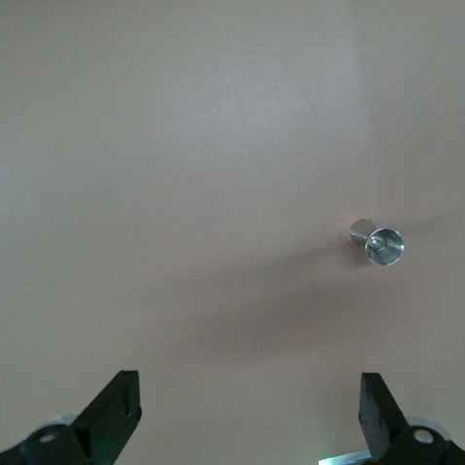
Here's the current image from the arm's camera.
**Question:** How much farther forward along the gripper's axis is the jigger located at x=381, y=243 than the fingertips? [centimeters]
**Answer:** 37

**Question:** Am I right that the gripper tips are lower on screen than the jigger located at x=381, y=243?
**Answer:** yes

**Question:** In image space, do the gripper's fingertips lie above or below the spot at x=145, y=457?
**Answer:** above

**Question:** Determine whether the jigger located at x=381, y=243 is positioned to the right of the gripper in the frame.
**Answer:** yes

